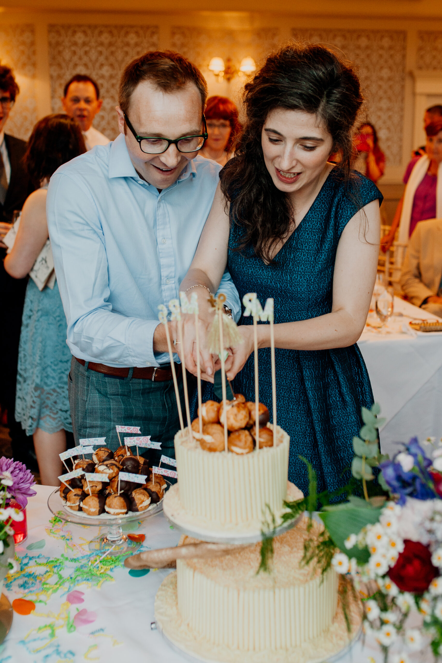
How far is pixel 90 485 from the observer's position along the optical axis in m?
1.31

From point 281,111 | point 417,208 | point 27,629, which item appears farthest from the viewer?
point 417,208

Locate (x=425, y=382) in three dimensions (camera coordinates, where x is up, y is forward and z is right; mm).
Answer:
(-243, 2812, 981)

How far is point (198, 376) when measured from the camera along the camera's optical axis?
3.43ft

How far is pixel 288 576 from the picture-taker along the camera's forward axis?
0.99 meters

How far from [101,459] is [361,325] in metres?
0.72

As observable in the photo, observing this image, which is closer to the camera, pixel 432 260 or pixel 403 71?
pixel 432 260

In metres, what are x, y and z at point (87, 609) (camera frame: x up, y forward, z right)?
(-0.52, 1.10, -0.25)

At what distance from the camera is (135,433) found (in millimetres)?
1450

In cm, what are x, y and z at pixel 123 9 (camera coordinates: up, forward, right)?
(395, 719, -120)

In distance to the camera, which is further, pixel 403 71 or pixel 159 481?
pixel 403 71

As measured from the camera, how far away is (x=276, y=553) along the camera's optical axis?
105 cm

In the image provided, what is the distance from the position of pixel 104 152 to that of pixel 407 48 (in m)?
7.57

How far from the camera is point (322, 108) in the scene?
1.33 m

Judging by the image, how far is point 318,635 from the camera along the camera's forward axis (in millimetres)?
1005

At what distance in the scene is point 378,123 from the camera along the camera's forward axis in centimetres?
809

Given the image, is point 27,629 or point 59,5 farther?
point 59,5

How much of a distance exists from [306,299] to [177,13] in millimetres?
7033

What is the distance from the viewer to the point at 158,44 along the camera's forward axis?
7.49 m

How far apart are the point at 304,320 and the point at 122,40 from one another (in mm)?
7143

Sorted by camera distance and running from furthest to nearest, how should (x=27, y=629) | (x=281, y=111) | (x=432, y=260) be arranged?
1. (x=432, y=260)
2. (x=281, y=111)
3. (x=27, y=629)

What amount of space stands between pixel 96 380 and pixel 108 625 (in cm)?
76

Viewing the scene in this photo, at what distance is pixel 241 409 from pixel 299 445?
2.10 ft
